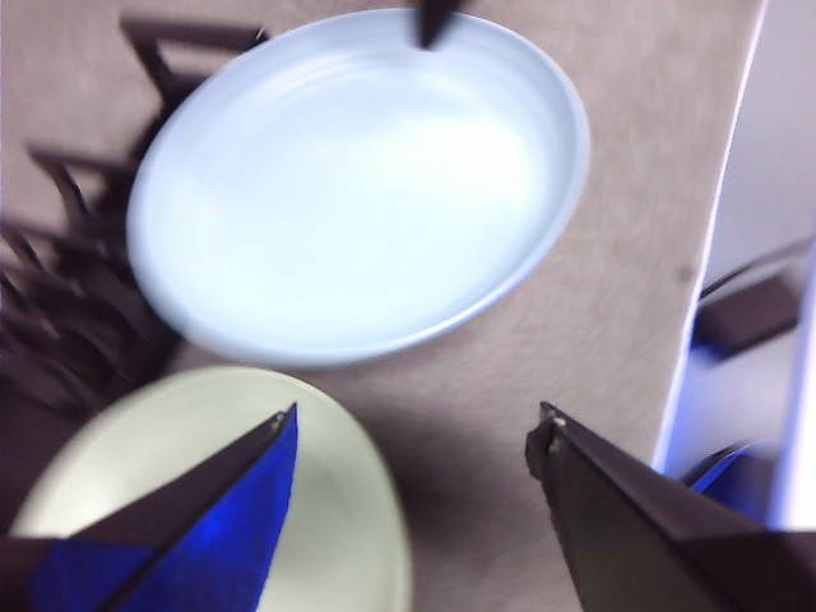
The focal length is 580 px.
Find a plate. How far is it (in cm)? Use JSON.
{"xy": [355, 188], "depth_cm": 30.5}
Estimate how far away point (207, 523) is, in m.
0.09
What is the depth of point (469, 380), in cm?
29.6
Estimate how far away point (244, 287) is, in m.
0.29
